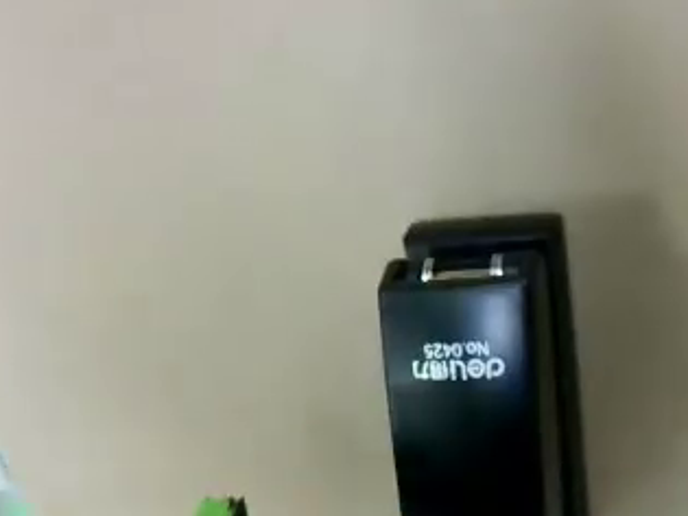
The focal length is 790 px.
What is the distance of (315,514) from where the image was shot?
0.665 ft

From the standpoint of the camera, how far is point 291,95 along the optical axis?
0.163 m

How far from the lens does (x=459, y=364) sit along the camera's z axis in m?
0.131

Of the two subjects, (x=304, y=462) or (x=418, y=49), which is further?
(x=304, y=462)

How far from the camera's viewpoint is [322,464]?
7.69 inches

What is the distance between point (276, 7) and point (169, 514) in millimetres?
146

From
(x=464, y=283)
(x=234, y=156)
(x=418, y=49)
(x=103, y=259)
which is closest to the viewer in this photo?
(x=464, y=283)

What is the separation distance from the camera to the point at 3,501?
0.471m

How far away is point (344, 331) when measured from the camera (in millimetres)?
178

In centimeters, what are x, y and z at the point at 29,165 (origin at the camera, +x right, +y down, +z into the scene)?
(-8.1, -2.4, 19.3)

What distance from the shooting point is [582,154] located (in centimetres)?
14.7

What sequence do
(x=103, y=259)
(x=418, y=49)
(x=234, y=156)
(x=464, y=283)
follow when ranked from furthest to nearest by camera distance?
(x=103, y=259), (x=234, y=156), (x=418, y=49), (x=464, y=283)

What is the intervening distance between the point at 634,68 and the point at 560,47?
0.015m

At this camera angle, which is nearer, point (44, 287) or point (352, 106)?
point (352, 106)

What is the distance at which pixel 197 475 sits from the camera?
8.33 inches

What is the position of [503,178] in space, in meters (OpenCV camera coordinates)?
(0.031, -0.016, 0.154)

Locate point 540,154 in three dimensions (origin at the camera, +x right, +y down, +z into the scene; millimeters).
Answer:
(38, -20, 150)

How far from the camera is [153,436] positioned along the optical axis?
0.693ft

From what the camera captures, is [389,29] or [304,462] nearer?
[389,29]

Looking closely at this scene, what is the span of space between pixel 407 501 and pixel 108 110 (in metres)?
0.111

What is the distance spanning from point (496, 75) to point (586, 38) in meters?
0.019

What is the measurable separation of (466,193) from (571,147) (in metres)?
0.023

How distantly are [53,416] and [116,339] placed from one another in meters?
0.042
